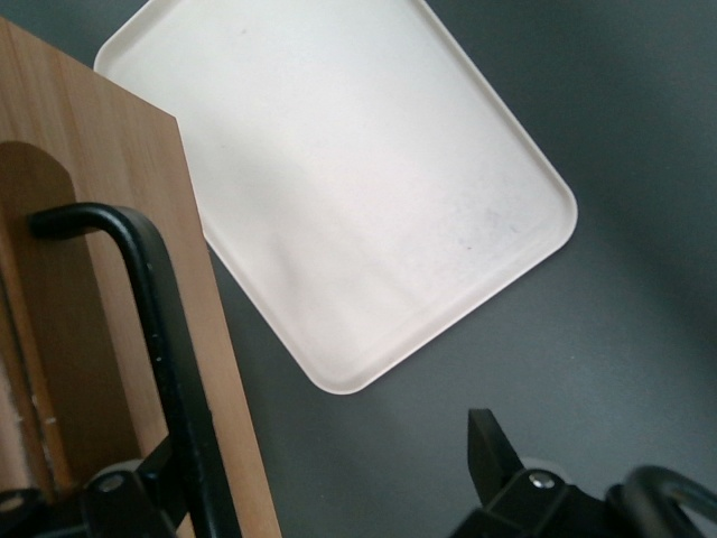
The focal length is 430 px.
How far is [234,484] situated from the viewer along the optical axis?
189mm

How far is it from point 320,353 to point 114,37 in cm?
33.9

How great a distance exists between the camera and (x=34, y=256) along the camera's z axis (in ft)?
0.397

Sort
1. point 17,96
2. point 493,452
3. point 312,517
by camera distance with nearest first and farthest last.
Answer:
point 493,452
point 17,96
point 312,517

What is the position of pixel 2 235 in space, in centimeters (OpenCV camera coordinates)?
(-9.6, -0.9, 11.4)

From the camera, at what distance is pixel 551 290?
36.1 centimetres

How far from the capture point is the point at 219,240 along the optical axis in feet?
1.281

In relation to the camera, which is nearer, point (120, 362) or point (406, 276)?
point (120, 362)

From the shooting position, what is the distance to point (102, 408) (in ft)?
0.432

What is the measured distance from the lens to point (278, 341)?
1.291 ft

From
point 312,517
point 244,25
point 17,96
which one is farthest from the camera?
point 312,517

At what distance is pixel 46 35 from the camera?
1.304 ft

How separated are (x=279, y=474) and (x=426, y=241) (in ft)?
0.843

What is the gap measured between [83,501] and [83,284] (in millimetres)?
70

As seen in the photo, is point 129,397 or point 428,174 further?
point 428,174

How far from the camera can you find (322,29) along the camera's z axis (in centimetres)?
36.6

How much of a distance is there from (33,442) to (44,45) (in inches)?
5.08

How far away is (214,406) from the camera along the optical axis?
19.3 cm

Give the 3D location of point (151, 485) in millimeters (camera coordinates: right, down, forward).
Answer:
(-52, 53, 105)

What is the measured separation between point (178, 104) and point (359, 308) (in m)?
0.245

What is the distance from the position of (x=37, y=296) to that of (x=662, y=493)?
0.161 meters

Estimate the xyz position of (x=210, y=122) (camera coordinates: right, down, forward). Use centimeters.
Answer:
(-13.7, -13.1, 38.4)

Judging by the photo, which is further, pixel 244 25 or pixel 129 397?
pixel 244 25
